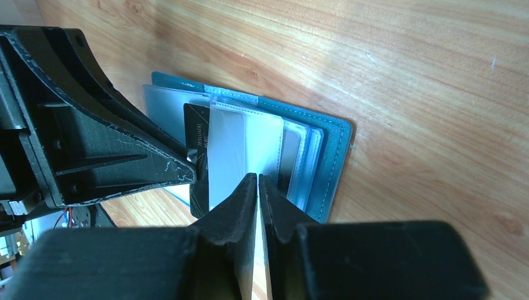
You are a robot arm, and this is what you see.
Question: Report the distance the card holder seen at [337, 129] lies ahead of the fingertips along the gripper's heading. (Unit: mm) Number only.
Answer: 8

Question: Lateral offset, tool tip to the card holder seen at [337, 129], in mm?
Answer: right: 42

